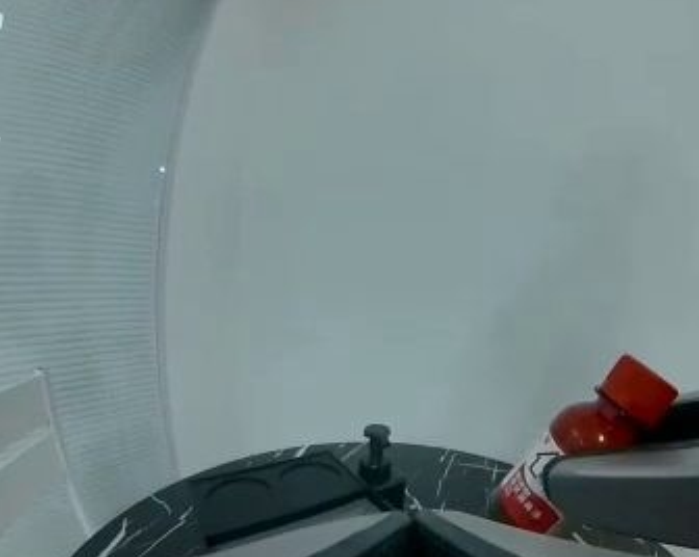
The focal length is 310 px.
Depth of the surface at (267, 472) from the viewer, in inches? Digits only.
14.2

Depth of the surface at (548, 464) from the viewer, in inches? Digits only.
3.6

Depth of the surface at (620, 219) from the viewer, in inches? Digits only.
18.7

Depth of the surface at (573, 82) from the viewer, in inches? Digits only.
21.7

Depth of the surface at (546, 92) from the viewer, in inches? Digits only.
23.1

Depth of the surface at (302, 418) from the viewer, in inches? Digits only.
34.3

